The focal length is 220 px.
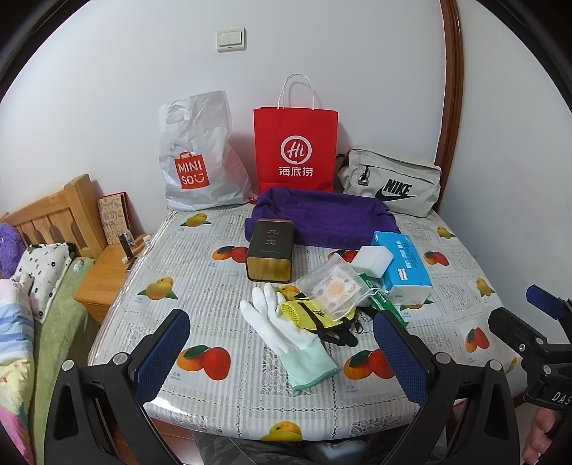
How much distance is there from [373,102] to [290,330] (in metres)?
0.733

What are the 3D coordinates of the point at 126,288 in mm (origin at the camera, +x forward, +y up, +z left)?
(367, -83, 323)

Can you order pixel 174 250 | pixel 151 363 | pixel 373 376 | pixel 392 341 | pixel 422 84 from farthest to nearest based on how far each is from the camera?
pixel 422 84 → pixel 174 250 → pixel 373 376 → pixel 392 341 → pixel 151 363

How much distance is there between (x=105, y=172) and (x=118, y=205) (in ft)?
0.520

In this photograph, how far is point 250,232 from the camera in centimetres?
48.3

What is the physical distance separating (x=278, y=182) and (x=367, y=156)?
0.286 meters

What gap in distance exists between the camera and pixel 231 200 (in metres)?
0.597

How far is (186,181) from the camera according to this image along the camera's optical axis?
20.62 inches

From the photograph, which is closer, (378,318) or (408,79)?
(378,318)

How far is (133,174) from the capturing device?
0.672 m

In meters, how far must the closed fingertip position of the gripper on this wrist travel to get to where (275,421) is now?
0.203

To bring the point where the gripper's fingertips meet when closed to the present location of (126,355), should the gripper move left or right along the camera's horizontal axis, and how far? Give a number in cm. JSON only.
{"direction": "left", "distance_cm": 6.1}

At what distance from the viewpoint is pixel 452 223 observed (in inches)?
27.02

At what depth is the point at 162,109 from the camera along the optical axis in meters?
0.407

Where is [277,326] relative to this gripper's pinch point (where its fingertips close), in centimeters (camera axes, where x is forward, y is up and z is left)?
(18.8, -8.2, 0.7)

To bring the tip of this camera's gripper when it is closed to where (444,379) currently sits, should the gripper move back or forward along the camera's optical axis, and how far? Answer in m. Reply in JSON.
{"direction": "back", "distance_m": 0.079}

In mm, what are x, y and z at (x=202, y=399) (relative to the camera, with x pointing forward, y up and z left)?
(232, -203, 108)

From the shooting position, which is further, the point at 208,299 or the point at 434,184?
the point at 434,184

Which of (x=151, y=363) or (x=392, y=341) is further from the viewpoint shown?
(x=392, y=341)

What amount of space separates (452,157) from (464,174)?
0.303ft

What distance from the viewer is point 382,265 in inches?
13.81

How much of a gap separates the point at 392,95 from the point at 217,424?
955mm

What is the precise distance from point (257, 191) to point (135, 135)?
51.5 centimetres

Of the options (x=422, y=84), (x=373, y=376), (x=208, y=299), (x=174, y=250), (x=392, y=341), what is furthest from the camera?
(x=422, y=84)

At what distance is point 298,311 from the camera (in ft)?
0.998

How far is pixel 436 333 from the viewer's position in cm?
30.2

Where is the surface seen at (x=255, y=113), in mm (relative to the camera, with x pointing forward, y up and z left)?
(503, 361, 71)
